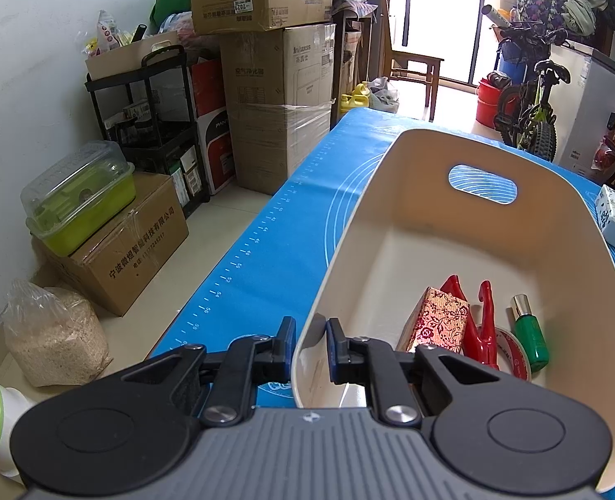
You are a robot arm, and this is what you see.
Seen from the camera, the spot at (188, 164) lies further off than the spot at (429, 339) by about 31.3 in.
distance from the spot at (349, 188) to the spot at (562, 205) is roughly 10.4 in
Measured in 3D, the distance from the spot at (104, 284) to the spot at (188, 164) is 19.9 in.
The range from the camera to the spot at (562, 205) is 9.0 in.
